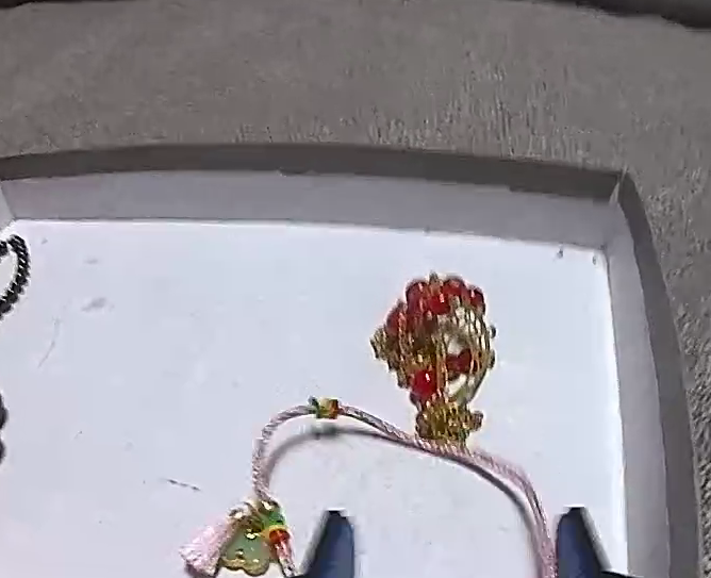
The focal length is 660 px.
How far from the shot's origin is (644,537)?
136 mm

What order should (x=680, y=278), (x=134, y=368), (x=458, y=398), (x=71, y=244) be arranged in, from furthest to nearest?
(x=71, y=244)
(x=680, y=278)
(x=134, y=368)
(x=458, y=398)

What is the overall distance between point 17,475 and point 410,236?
6.57 inches

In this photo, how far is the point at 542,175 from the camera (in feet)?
0.76

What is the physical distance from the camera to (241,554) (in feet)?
0.50

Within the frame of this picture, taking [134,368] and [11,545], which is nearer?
[11,545]

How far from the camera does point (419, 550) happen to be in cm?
15.2

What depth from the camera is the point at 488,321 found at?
21.5 centimetres

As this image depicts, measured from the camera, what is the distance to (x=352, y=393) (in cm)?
19.6

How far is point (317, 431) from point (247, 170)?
0.398 ft

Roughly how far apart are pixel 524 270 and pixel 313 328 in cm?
8.0

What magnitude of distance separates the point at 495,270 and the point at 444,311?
0.152 feet

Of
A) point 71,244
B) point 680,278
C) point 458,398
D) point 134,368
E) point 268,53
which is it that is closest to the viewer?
point 458,398

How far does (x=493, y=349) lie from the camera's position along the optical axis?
8.07 inches

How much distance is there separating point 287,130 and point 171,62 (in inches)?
7.04

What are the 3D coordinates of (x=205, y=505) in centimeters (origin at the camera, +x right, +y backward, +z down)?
(-4.2, -16.8, 5.7)

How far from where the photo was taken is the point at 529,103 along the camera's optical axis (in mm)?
377

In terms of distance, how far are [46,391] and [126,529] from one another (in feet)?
0.23

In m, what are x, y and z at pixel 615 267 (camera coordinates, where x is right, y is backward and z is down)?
(0.092, -0.219, -0.009)

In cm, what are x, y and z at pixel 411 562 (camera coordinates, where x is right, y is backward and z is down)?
(1.3, -15.0, 6.7)

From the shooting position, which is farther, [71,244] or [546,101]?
[546,101]

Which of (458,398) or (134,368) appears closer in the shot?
(458,398)

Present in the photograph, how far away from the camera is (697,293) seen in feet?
0.75
